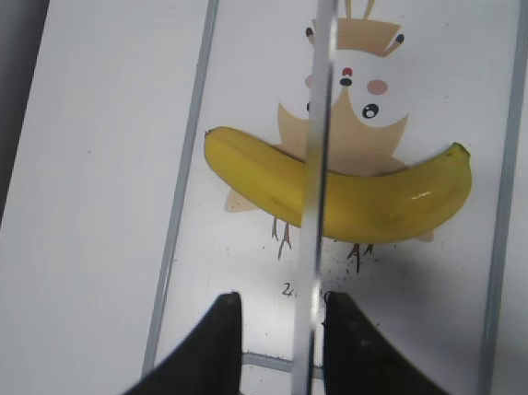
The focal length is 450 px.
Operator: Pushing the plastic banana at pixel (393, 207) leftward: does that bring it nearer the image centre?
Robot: yes
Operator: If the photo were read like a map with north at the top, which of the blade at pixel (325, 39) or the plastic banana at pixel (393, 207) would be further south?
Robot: the plastic banana
